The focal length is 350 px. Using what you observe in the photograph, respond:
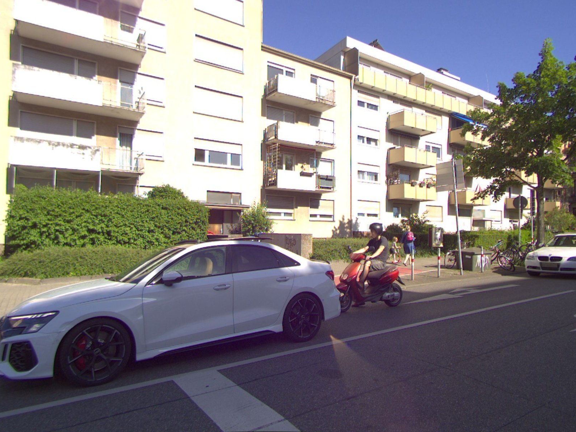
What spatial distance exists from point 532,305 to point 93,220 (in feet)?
42.3

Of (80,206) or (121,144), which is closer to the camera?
(80,206)

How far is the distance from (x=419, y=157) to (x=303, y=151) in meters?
10.6

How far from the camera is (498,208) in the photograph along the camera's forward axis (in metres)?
39.1

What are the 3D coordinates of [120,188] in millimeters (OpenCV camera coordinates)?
(-8265, -1319, 17024)

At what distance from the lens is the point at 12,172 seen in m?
13.3

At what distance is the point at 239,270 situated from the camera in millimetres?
4489

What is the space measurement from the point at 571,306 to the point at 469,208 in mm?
31358

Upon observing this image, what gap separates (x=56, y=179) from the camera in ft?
51.0

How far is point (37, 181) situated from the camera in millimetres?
15075

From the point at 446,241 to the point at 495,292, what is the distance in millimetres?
12283

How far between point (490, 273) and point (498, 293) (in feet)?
15.4

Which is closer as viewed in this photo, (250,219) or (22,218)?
(22,218)

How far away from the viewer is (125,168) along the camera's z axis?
15.7 m

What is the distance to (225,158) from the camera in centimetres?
2040

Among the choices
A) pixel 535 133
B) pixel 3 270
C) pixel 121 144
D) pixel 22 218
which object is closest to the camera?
pixel 3 270

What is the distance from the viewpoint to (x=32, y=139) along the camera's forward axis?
537 inches

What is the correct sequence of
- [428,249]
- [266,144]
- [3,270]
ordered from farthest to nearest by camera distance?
1. [266,144]
2. [428,249]
3. [3,270]

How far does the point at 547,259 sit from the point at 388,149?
17716 mm

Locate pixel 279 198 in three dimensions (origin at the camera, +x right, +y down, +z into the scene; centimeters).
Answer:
(-55, -112, 2307)

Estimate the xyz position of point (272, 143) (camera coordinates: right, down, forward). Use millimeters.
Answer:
(-944, -4264, 21629)

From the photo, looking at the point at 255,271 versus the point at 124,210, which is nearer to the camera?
the point at 255,271

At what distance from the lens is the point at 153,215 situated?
44.5 feet
